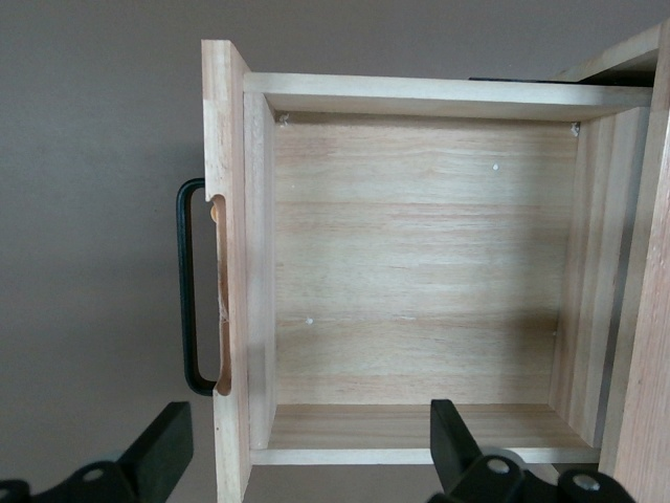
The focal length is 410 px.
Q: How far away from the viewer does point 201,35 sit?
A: 518 mm
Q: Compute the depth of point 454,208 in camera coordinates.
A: 352 mm
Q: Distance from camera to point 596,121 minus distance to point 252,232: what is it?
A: 45 mm
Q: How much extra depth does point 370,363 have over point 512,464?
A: 275 mm
